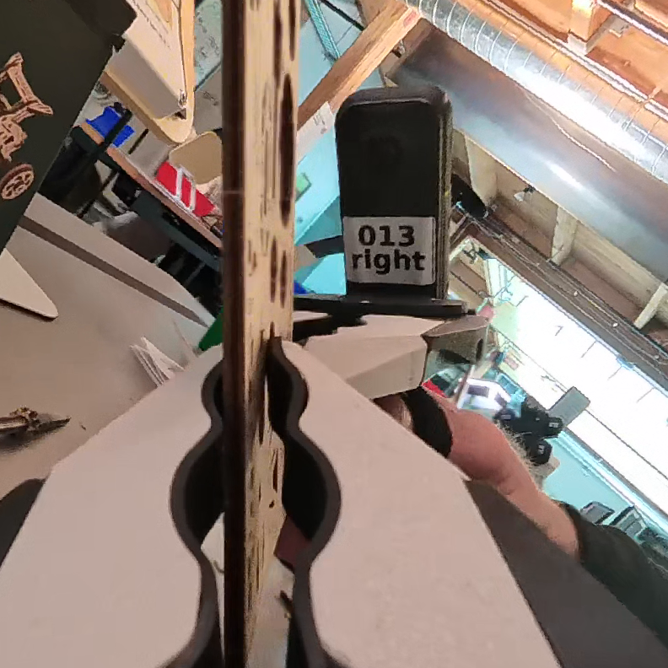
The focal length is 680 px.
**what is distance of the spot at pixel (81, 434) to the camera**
351 millimeters

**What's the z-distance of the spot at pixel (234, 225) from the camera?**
106 millimeters

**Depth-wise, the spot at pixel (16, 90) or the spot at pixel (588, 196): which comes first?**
the spot at pixel (16, 90)

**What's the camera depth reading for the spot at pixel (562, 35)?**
4892 millimeters

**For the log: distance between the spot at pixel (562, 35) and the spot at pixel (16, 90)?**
5137 millimeters

